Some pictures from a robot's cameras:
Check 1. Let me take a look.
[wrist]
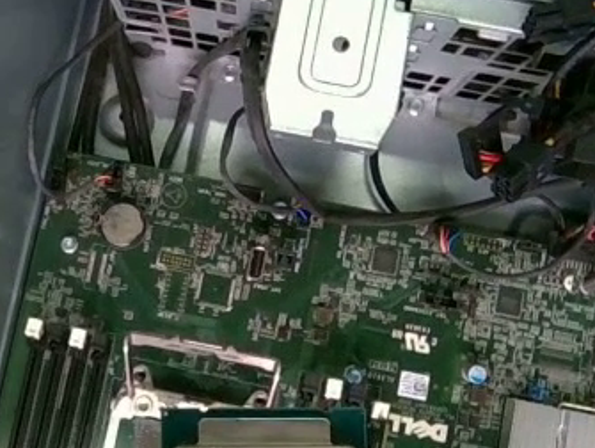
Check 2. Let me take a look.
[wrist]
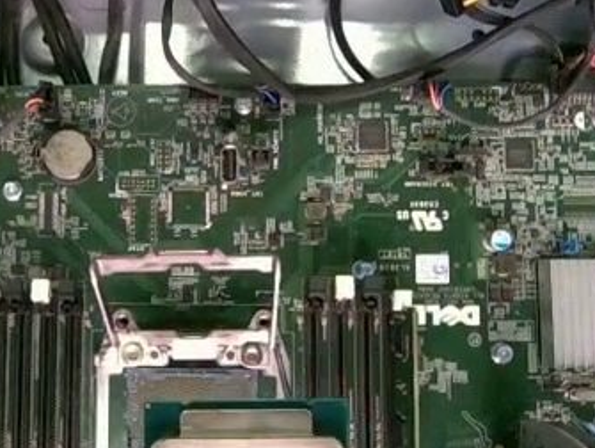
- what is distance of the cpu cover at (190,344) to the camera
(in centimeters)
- 27 centimetres
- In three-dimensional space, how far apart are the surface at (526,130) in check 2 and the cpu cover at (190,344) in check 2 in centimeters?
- 16 centimetres
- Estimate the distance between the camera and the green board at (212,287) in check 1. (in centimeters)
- 33 centimetres
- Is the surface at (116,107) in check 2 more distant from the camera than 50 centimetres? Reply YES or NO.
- NO
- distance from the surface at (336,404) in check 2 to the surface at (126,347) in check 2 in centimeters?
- 13 centimetres
